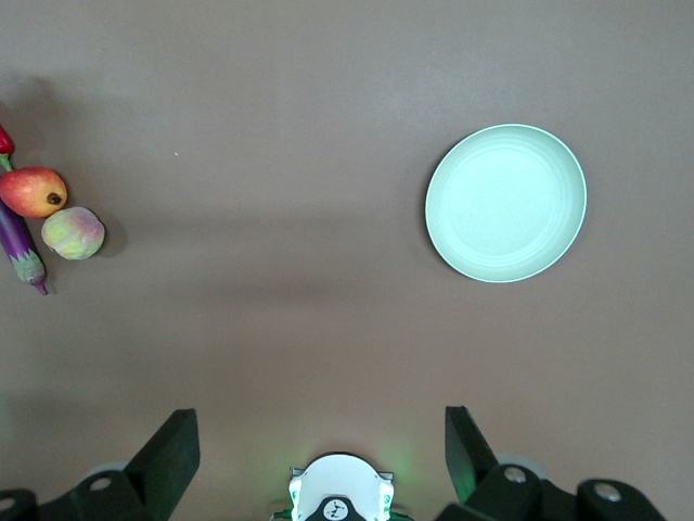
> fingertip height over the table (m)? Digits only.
0.482
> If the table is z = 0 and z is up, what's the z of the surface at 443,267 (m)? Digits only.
0.000
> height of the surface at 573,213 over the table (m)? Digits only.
0.017
